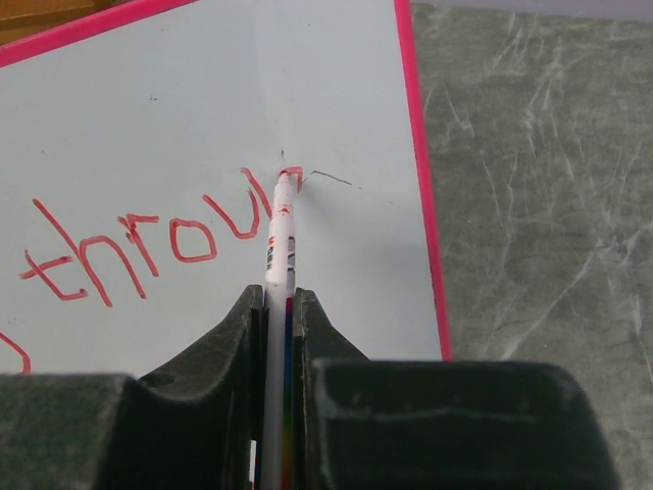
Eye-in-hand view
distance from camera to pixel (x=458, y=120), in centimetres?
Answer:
42.5 centimetres
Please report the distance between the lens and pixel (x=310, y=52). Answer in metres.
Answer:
0.163 metres
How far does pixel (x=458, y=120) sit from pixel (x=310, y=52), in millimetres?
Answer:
296 millimetres
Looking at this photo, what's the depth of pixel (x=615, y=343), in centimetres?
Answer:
36.3 centimetres
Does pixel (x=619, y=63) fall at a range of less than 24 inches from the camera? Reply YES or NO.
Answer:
YES
